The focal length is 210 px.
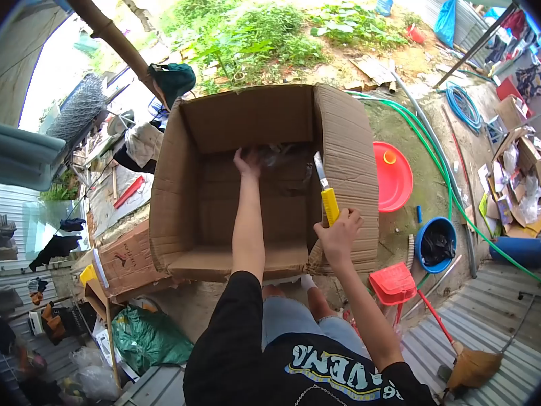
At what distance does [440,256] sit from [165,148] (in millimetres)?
1708

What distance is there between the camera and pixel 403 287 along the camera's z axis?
3.248 ft

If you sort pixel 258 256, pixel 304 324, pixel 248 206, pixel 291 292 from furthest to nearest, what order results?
pixel 291 292 → pixel 304 324 → pixel 248 206 → pixel 258 256

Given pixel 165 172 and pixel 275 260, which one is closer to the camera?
pixel 275 260

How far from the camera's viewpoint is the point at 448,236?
1.07 metres

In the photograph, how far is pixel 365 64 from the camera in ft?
5.95

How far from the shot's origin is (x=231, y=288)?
0.30 metres

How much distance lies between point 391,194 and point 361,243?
0.99 m

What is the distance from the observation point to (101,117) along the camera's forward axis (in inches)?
45.08

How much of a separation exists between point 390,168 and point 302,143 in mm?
915

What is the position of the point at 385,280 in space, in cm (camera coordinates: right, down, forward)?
(74.1, 49.3, 111.8)

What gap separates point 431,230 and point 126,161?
195.3 cm

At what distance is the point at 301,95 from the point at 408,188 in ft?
3.58

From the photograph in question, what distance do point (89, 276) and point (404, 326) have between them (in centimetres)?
271.6

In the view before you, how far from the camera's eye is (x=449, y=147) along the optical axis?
1.26 meters

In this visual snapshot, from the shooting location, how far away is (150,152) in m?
0.88

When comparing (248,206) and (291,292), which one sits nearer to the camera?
(248,206)

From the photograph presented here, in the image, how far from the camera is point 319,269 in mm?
457

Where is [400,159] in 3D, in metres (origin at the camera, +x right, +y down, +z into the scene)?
(0.869, -0.296, 1.174)

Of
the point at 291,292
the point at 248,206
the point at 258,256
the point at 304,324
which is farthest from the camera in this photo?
the point at 291,292

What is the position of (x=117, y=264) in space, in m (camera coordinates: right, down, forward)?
(-1.020, 0.403, 1.057)

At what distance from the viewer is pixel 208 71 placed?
1871 mm

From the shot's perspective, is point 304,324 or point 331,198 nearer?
point 331,198
